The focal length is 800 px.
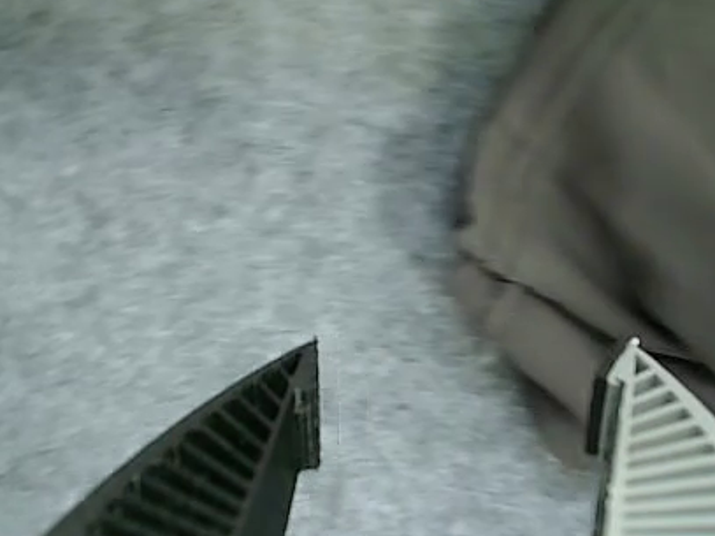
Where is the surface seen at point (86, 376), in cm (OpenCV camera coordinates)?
(-7.5, 3.0, 22.1)

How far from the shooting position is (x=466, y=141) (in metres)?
0.212

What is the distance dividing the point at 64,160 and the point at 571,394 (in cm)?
14.9

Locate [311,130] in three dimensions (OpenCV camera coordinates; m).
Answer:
(-0.012, -0.037, 0.216)

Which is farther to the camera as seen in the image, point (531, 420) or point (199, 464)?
point (531, 420)

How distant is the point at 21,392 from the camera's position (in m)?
0.221

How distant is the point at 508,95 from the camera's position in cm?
20.5

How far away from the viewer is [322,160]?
0.217m

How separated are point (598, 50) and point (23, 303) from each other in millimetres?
166

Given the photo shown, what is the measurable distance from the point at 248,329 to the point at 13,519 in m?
0.083

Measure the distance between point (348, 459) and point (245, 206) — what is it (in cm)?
7.7

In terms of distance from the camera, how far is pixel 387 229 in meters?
0.219

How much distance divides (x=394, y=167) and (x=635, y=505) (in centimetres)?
13.7

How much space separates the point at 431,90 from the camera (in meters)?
0.209

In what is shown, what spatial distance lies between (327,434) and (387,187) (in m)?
0.071

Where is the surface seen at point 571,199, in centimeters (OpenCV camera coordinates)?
(5.5, -1.8, 20.6)

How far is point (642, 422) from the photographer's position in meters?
0.108

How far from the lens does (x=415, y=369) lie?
225 millimetres

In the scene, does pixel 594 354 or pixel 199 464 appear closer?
pixel 199 464

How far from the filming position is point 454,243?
0.711 ft
